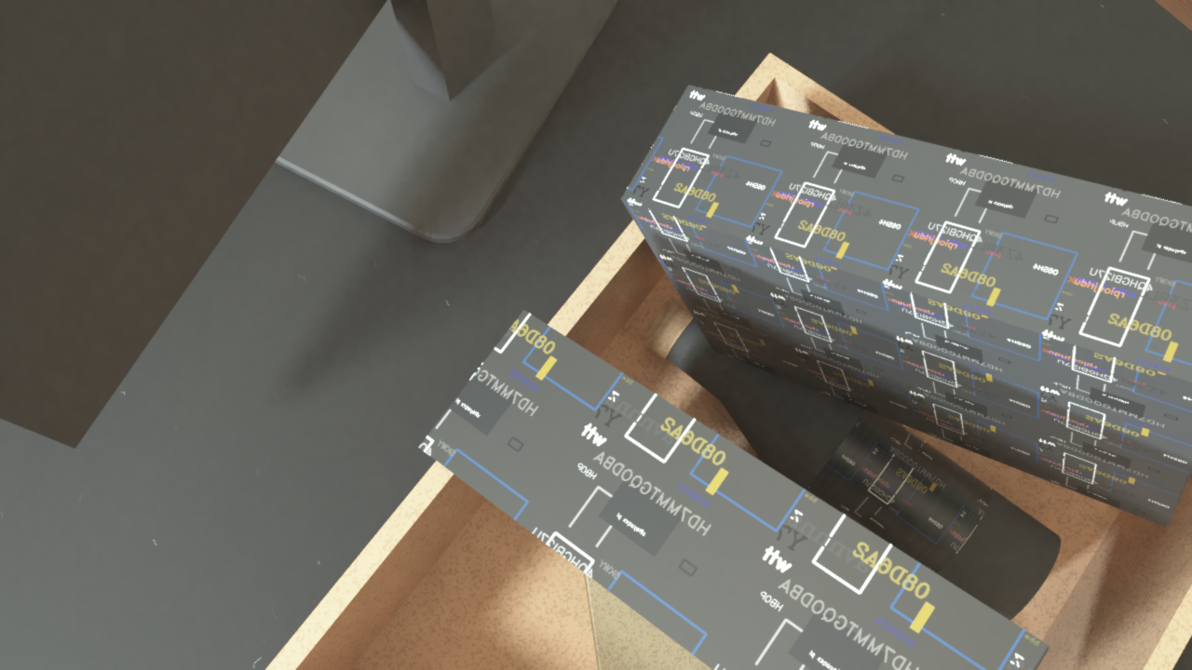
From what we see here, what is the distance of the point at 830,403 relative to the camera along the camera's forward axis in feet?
1.71

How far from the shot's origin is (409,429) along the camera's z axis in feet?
1.89

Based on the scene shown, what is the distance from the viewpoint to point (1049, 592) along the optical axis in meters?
0.55

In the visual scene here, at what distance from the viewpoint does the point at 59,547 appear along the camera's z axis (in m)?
0.56

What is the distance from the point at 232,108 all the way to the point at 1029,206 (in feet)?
1.10

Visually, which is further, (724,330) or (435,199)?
(435,199)

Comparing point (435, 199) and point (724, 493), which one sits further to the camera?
point (435, 199)

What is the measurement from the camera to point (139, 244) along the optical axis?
44.5cm

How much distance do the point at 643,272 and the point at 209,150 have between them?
219 millimetres

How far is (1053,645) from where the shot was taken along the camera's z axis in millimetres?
529

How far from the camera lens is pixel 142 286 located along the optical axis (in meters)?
0.46

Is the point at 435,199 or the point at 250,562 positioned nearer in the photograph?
the point at 250,562

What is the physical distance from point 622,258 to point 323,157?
0.23 m

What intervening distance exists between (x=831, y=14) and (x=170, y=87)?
0.42 meters

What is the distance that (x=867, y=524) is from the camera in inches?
20.47

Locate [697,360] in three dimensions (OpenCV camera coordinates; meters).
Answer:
(0.054, 0.014, 0.545)

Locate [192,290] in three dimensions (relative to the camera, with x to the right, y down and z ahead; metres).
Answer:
(-0.235, -0.026, 0.599)

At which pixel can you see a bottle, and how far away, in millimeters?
[872,472], 512 millimeters
